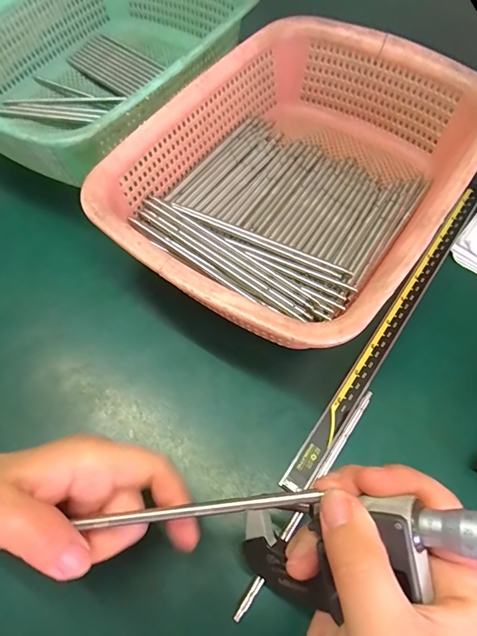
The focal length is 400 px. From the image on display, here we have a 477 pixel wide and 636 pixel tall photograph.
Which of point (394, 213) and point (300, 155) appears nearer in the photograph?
point (394, 213)

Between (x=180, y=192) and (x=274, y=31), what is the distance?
0.171 m

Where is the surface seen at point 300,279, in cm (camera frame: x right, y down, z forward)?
(4.6, -2.8, 30.0)

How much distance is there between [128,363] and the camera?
302 millimetres

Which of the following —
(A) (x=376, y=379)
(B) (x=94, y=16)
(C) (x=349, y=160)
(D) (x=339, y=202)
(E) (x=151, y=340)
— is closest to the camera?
(A) (x=376, y=379)

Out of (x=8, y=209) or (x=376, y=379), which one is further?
(x=8, y=209)

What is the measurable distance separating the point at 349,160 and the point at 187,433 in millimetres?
291

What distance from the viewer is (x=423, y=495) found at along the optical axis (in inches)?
6.29

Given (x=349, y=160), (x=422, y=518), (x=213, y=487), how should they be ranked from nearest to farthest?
(x=422, y=518) < (x=213, y=487) < (x=349, y=160)

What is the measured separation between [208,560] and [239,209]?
0.272m

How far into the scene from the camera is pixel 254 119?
1.317 feet

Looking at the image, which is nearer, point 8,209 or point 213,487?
point 213,487

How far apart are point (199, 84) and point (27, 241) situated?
7.85 inches

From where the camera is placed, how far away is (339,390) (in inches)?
11.07

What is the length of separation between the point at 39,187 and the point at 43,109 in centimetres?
9.9

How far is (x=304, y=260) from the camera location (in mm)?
309

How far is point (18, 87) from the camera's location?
0.439 meters

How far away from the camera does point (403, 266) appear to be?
0.812 ft

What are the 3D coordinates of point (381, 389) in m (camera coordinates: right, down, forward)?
(0.101, 0.051, 0.281)

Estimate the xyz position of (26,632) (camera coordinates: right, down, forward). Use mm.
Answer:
(-123, 183, 220)

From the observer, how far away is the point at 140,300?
330 mm

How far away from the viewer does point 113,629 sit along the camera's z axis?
0.227 m

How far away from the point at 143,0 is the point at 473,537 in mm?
594
